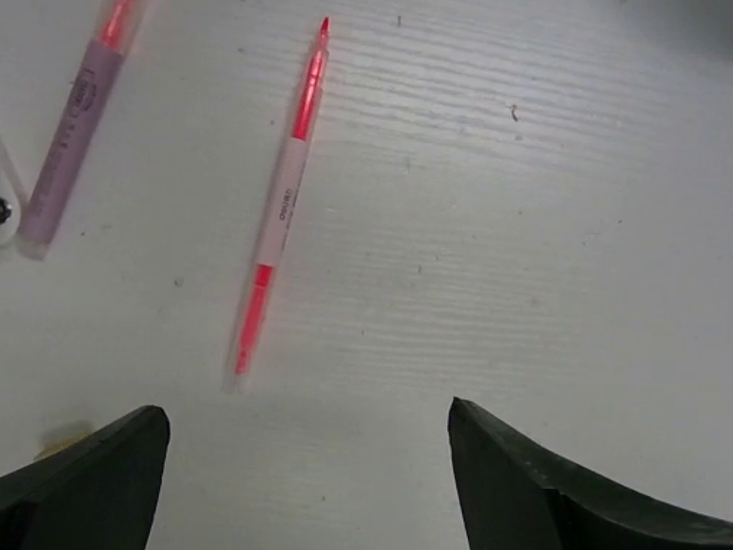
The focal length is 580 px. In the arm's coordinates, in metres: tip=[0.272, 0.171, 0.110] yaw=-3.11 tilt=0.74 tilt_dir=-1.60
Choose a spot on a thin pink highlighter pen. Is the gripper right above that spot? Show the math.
Thin pink highlighter pen: pixel (123, 9)
Going straight down, the gripper lands at: (305, 358)
Offset right in the picture: about -0.063 m
Offset up in the picture: about 0.131 m
Picture right, in the arm's axes = (cos(yaw), sin(yaw)) = (cos(-3.11), sin(-3.11)) = (-1.000, -0.032)
Picture up, in the arm's axes = (-sin(yaw), cos(yaw)) = (0.032, -1.000)
Move = offset right * picture right + offset up * picture up = -0.063 * (-1.000, -0.032) + 0.131 * (0.032, -1.000) = (0.067, -0.129) m
New position = tip + move = (0.272, 0.171) + (0.067, -0.129) = (0.339, 0.042) m
Length of the move = sqrt(0.067^2 + (-0.129)^2) = 0.145 m
Lined up (within 0.02 m)? 0.145 >= 0.02, so no
